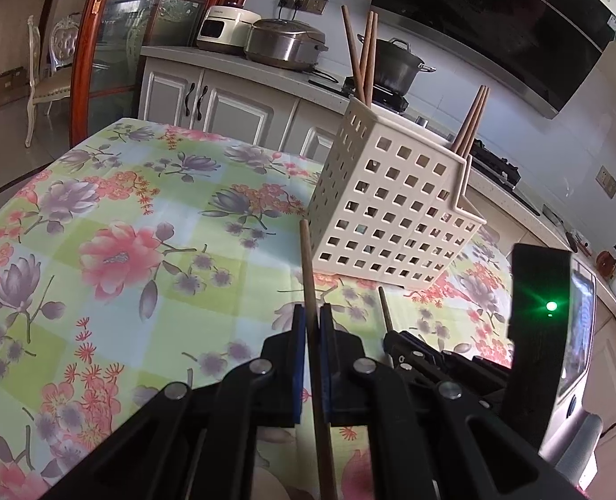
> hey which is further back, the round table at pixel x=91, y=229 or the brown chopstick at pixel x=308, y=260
The round table is farther.
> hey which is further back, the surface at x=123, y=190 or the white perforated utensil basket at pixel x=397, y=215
The surface at x=123, y=190 is farther.
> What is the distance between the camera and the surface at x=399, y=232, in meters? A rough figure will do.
0.22 meters.
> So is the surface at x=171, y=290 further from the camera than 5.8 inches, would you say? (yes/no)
Yes
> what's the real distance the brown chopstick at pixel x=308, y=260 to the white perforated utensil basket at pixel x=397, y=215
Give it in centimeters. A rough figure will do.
That's roughly 10 centimeters.
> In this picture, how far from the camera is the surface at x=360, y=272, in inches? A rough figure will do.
I'd estimate 10 inches.
